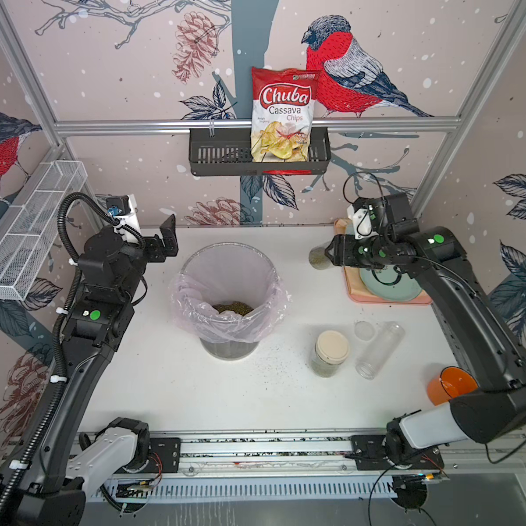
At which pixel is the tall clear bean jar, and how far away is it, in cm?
(365, 368), 85.0 cm
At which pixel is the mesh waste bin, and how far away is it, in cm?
(233, 350), 85.0 cm
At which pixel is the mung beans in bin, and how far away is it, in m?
(237, 307), 0.997 m
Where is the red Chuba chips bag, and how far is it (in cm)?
(280, 130), 89.0 cm
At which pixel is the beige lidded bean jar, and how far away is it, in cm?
(332, 347), 77.1 cm
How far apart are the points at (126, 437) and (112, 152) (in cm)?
82.8
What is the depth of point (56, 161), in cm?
93.0
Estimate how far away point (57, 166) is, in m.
0.934
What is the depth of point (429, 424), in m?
0.573
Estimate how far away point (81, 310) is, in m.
0.483
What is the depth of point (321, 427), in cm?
79.6
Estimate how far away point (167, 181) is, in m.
1.140
